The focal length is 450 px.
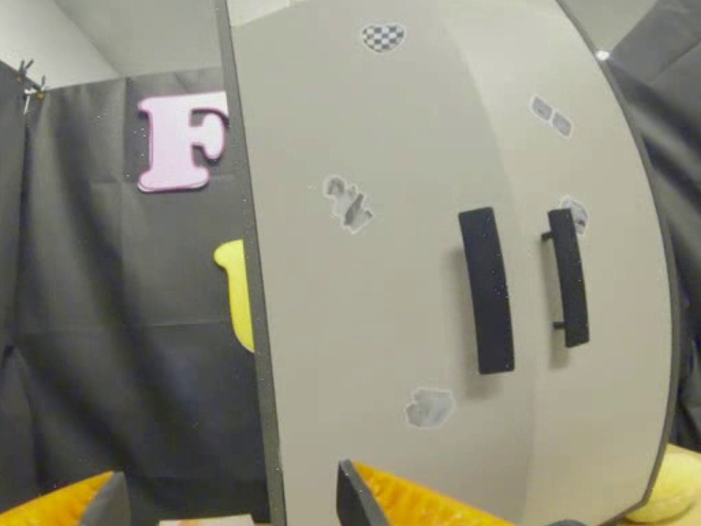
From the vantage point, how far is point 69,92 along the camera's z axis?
106.1 cm

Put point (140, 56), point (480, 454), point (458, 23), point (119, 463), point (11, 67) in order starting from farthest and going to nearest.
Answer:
point (140, 56)
point (11, 67)
point (119, 463)
point (458, 23)
point (480, 454)

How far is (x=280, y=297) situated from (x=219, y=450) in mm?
637

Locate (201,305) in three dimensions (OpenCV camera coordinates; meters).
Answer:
(-0.335, 0.112, 0.948)

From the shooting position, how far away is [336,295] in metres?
0.46

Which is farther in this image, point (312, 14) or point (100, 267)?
point (100, 267)

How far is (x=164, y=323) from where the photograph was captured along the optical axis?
0.92 meters

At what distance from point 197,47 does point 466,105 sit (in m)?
3.00

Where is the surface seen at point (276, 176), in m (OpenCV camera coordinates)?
(-0.080, -0.110, 0.479)

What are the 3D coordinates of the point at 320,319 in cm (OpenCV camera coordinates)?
(-3.0, 6.6, 45.5)

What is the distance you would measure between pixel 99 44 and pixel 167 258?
2649 mm

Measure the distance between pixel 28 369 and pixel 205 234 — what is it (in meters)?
0.59

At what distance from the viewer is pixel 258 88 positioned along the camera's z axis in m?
0.50

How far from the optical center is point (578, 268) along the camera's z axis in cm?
40.4

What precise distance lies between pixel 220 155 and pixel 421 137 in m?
0.77

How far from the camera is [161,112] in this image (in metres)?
1.11

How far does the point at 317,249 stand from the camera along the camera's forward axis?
465 mm

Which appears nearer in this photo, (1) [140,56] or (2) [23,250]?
(2) [23,250]

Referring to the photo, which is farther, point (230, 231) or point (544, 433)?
point (230, 231)

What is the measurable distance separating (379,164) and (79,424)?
0.92 meters

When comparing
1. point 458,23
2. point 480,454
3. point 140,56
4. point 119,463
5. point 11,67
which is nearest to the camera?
point 480,454

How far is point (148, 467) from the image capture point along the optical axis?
0.84m

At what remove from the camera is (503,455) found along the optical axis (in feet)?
1.38
